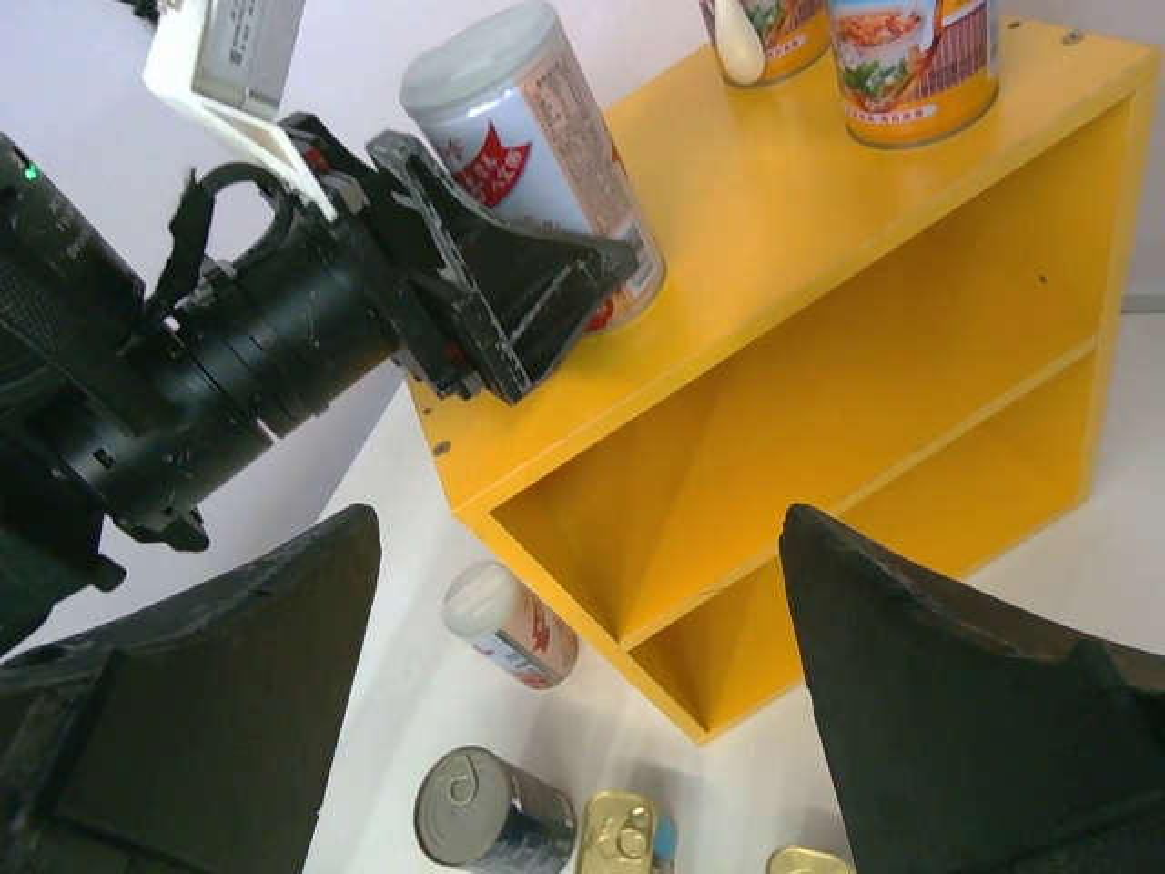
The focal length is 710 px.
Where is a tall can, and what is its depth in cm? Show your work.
Pixel: (916, 59)
Edge pixels: (838, 73), (998, 73)
Span in the image = 998 - 838 = 160 px
Real span ≈ 6.5 cm
Distance = focal length × real span / span in the image = 710 × 6.5 / 160 = 28.8 cm
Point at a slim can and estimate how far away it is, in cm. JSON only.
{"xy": [496, 614], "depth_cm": 54.2}
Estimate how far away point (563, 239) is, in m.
0.265
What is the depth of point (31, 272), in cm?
18.0
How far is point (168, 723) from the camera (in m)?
0.074
